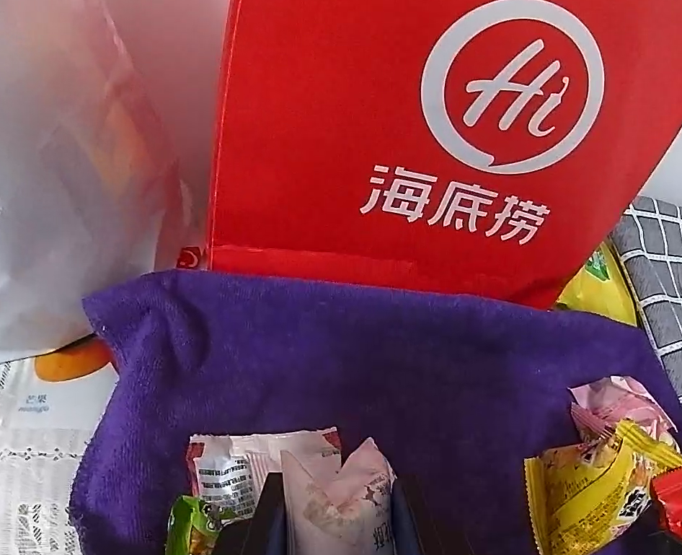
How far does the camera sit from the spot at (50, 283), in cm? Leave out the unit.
15.4
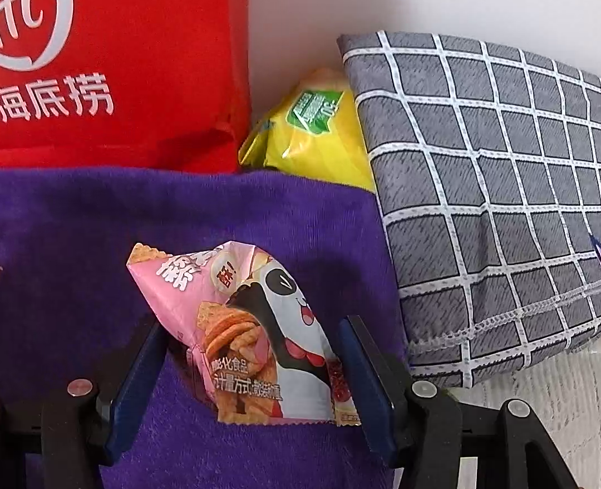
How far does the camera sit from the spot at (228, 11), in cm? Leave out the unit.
12.6
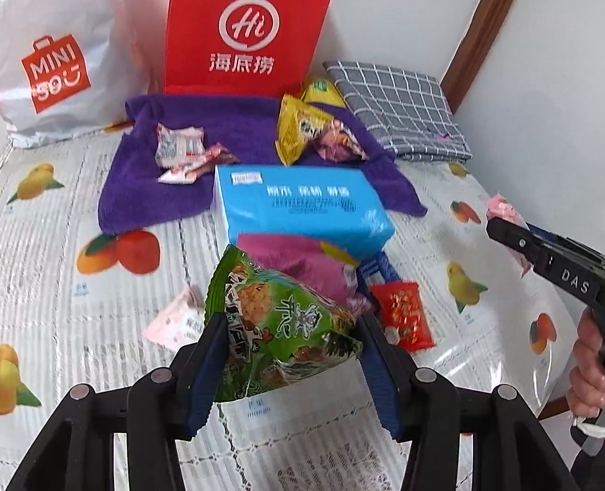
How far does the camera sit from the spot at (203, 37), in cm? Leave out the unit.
30.5
